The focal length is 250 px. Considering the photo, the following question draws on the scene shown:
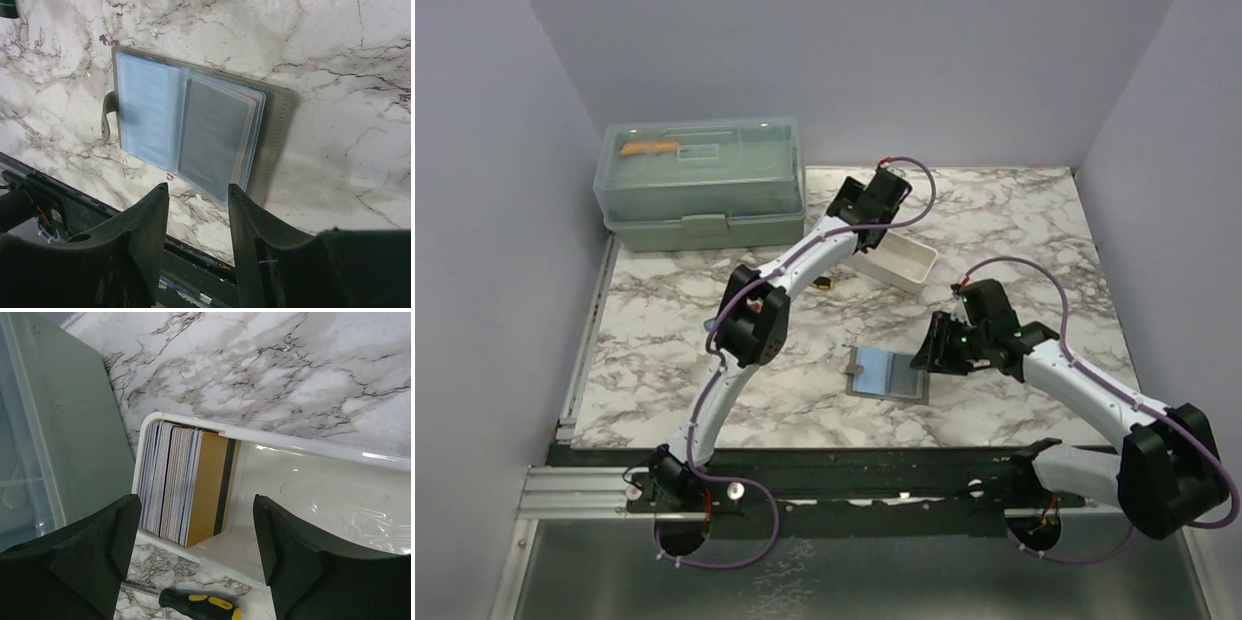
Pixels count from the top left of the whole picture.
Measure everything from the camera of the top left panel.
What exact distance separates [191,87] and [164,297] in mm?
315

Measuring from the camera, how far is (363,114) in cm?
14.2

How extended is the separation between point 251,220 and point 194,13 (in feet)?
0.48

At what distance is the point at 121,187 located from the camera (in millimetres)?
309

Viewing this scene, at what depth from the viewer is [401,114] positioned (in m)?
0.13

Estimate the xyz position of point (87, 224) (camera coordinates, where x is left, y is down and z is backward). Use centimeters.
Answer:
(19.7, 11.2, -40.8)

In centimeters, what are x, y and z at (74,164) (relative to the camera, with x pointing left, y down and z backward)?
(18.6, 1.2, -35.0)

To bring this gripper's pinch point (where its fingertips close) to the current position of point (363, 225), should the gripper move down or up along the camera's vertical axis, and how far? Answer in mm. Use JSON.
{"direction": "down", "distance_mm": 27}

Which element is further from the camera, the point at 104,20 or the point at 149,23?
the point at 104,20

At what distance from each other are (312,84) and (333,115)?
23 millimetres

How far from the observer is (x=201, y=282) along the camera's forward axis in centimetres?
30.6

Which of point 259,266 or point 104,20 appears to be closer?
point 259,266

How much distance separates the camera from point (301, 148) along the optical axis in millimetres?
170

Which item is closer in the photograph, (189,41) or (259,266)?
(259,266)

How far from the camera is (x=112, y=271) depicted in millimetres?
63

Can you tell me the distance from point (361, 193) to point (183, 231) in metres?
0.18

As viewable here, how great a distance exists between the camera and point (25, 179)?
1.529 feet

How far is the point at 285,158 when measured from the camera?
0.588 ft

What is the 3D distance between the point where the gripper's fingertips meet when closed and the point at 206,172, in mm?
70

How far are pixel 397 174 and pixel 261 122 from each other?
0.09 meters

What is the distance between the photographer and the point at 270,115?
0.563 ft

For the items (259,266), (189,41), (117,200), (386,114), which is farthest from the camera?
(117,200)

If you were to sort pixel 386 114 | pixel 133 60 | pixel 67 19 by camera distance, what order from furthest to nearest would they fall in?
1. pixel 67 19
2. pixel 133 60
3. pixel 386 114

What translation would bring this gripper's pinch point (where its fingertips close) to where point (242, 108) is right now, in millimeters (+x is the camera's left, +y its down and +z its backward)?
(-31, -54, -31)

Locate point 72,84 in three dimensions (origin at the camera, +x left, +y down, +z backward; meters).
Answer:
(0.149, -0.079, -0.275)

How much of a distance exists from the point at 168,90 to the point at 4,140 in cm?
42.7

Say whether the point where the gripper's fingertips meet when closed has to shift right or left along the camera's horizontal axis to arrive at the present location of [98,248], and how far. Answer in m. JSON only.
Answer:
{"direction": "left", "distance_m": 0.019}
